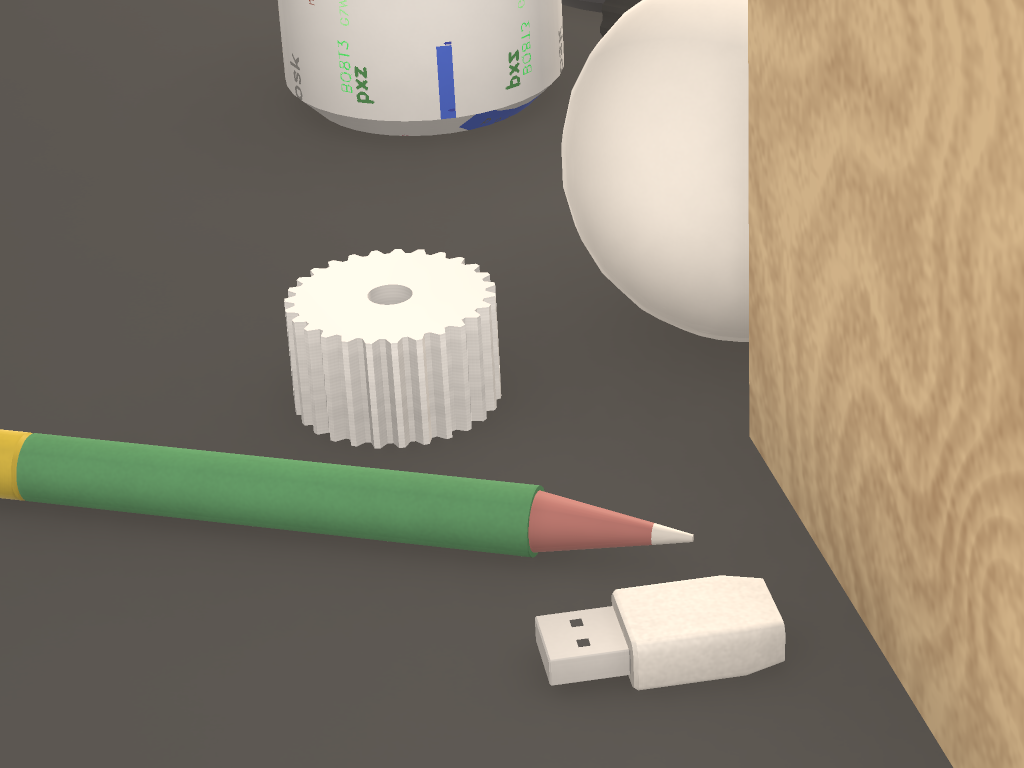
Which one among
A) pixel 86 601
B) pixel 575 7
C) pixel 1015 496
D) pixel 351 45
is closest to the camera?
pixel 1015 496

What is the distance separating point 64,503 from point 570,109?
0.112 meters

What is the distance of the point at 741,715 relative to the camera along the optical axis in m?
0.359

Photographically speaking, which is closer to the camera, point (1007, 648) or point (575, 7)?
point (1007, 648)

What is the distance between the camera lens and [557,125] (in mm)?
552

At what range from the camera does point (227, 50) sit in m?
0.603

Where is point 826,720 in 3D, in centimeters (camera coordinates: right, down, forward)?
(4.5, 4.8, 35.7)

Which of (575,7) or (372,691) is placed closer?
(372,691)

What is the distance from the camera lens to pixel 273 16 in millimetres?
622

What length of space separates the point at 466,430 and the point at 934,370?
123mm

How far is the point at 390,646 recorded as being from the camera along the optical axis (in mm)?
378

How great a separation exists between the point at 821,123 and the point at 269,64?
255 millimetres

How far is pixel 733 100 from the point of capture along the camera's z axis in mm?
418

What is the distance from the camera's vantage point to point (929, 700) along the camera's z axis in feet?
1.155

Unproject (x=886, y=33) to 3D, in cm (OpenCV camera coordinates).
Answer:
(4.9, -4.6, 33.0)

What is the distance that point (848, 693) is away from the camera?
362 mm

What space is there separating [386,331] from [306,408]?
0.077 feet
